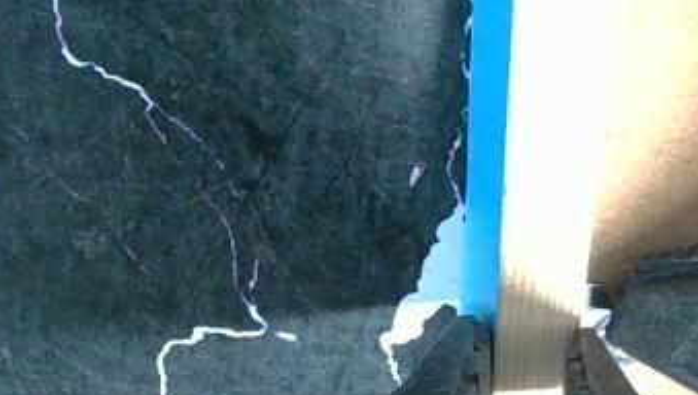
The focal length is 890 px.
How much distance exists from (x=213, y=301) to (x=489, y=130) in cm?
5.3

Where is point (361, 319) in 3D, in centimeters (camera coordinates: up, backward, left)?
(-2.1, -15.7, -0.3)

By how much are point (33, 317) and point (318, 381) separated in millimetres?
47

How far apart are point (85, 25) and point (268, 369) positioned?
0.065 metres

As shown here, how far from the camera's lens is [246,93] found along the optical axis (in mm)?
134

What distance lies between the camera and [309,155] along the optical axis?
0.140 m

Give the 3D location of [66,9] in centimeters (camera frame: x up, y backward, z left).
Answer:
(2.4, -12.6, 3.5)

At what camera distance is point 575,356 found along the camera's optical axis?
0.399 ft

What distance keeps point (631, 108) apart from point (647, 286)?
2.9 centimetres

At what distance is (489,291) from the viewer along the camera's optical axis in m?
0.140

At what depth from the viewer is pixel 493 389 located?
145mm

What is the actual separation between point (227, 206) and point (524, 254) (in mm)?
46

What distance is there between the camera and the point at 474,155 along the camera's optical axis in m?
0.139

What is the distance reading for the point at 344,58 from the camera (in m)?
0.133

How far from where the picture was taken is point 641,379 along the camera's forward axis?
16.1 centimetres

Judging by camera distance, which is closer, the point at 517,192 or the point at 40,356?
the point at 517,192

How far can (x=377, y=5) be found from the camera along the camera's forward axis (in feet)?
0.426

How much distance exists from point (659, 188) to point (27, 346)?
0.338ft

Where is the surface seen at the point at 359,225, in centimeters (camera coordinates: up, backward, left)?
(-0.5, -14.7, -0.2)
